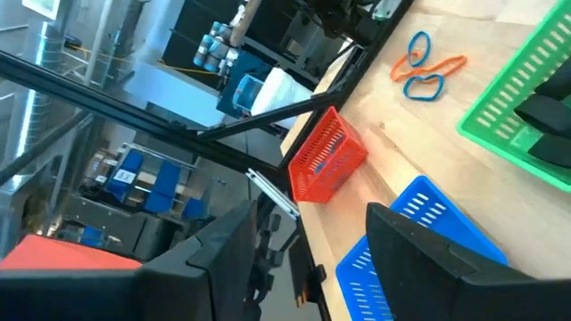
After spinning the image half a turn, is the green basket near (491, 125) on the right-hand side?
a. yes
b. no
b
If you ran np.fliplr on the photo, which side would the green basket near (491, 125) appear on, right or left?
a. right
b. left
b
